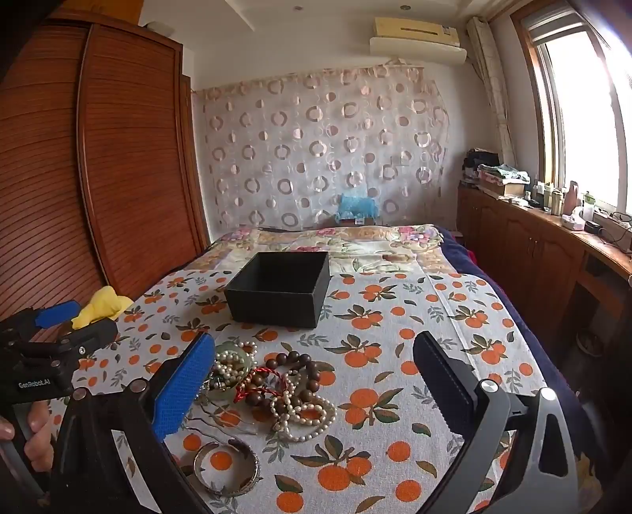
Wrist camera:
The spot at pixel (396, 127) has a depth from the camera of 1771 mm.
The spot at pixel (347, 376) has a depth from the camera of 243 mm.
The spot at pixel (164, 146) has a depth from the camera of 1011 mm.
The spot at pixel (259, 359) has a depth from the camera of 276 mm.
The spot at pixel (496, 194) has a depth from the camera of 1323 mm.
The spot at pixel (453, 171) has a depth from the camera of 1849 mm.
The camera sees the spot at pixel (168, 204) at a depth of 1122 mm.
The actual distance between the spot at pixel (396, 127) and the spot at pixel (164, 146) is close to 1783 mm.
